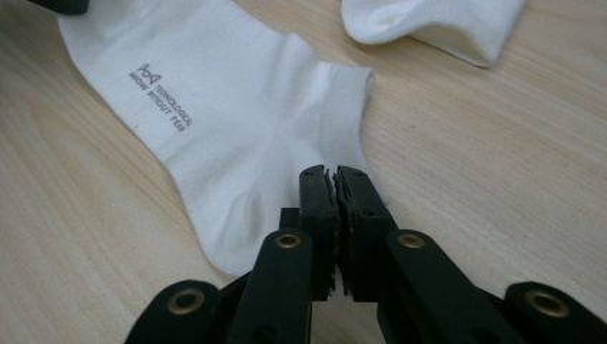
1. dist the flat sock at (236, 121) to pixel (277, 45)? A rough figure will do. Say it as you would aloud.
Forty-seven millimetres.
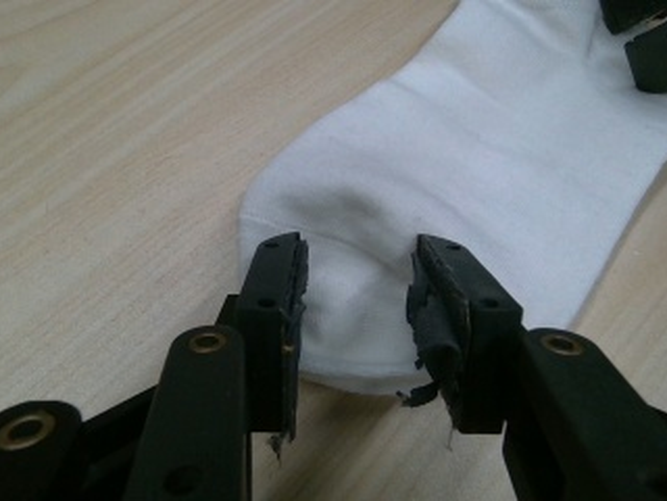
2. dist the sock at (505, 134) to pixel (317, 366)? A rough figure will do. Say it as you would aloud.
Ninety millimetres.
